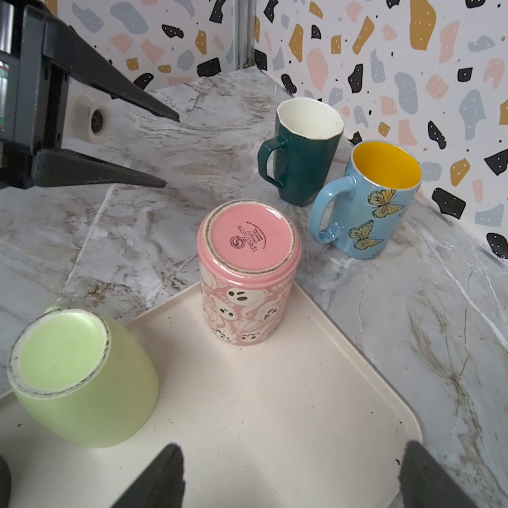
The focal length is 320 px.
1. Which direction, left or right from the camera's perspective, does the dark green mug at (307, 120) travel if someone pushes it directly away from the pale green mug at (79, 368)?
right
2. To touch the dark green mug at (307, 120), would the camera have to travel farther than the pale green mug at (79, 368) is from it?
yes
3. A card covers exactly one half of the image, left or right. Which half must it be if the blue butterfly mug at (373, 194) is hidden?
right
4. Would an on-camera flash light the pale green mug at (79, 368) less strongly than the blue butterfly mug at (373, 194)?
no
